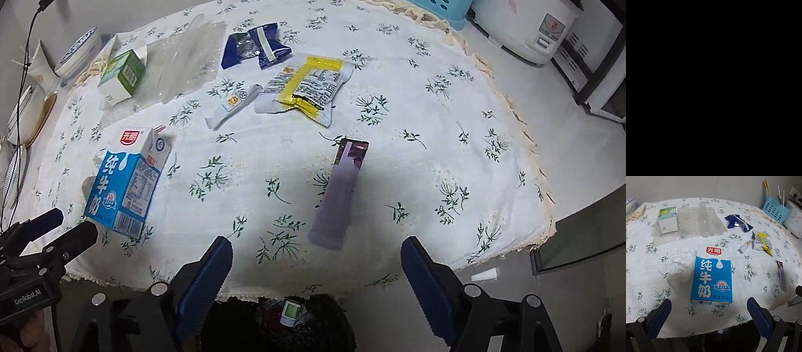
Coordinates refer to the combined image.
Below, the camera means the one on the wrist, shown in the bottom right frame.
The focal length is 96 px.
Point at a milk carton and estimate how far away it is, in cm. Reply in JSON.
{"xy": [712, 275], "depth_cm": 15.8}
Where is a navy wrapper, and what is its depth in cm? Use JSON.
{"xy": [737, 221], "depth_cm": 29.3}
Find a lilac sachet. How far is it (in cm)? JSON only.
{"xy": [781, 275], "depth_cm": 23.4}
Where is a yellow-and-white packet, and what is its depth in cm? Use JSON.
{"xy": [763, 243], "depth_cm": 25.1}
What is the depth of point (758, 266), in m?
0.235
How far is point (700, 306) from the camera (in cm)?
17.3
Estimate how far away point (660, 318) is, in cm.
7.9
